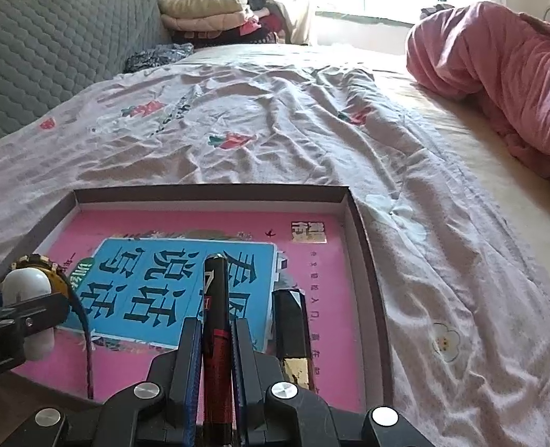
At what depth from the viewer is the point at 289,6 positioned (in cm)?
208.5

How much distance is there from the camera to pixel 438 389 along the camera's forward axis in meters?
0.178

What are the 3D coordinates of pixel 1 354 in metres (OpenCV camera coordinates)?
(-0.103, 0.050, 0.084)

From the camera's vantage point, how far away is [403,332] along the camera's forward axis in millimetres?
202

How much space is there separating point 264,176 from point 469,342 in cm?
29.3

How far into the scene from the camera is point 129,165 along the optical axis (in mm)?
416

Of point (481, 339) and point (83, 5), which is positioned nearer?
point (481, 339)

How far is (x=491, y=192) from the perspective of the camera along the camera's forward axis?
1.307 feet

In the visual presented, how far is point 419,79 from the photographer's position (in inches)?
34.62

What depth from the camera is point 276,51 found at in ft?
4.444

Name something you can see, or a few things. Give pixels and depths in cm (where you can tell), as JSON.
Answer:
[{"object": "slim black-and-red tube", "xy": [217, 345], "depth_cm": 10.9}, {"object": "pink duvet", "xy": [539, 95]}]

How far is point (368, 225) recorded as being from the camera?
0.978 ft

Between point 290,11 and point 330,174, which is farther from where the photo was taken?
point 290,11

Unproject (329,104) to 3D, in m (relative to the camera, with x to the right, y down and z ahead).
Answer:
(0.115, -0.235, 0.611)

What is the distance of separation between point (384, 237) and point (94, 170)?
15.52 inches

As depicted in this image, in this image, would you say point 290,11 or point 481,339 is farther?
point 290,11

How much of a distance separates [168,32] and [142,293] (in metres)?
1.879

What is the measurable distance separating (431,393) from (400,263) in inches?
4.24
